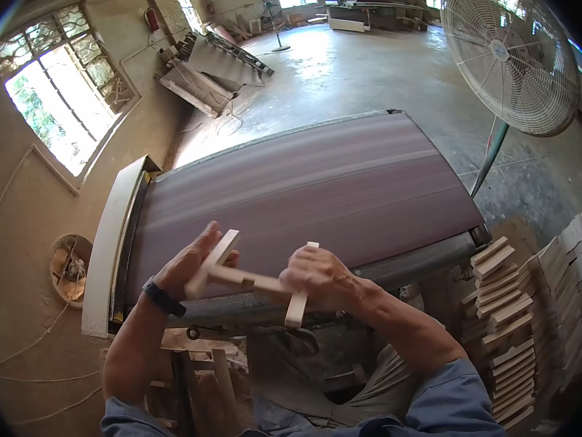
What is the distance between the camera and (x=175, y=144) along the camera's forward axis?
256.6cm

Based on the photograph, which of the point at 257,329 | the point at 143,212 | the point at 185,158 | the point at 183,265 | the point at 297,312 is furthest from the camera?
the point at 185,158

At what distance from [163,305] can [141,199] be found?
59.4cm

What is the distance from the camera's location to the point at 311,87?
2.623 metres

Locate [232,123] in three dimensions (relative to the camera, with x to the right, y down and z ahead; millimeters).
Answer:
(-691, -1132, 2430)

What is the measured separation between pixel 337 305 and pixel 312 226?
21.7cm

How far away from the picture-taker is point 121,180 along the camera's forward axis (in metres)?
0.717

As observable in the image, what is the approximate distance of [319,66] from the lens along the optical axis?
3.147 meters

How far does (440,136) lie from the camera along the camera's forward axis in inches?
72.08

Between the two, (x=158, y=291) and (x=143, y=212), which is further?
(x=143, y=212)

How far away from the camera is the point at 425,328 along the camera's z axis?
0.809 ft

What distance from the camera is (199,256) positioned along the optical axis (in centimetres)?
28.4

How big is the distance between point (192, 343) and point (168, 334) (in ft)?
0.649

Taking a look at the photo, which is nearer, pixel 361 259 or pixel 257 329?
pixel 361 259

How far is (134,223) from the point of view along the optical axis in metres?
0.620

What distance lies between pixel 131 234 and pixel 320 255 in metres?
0.625

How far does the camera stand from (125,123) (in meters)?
1.697

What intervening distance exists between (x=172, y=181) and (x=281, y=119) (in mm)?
1877

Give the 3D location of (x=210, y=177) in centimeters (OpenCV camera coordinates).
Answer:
(-24.0, -12.4, 63.3)

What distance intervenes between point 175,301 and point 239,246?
0.796 ft

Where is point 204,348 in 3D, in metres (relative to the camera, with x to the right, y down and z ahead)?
(-0.521, 0.788, 1.116)

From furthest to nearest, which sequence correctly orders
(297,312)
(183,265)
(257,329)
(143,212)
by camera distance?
(143,212) > (257,329) > (183,265) > (297,312)

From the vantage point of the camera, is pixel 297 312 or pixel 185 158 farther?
pixel 185 158
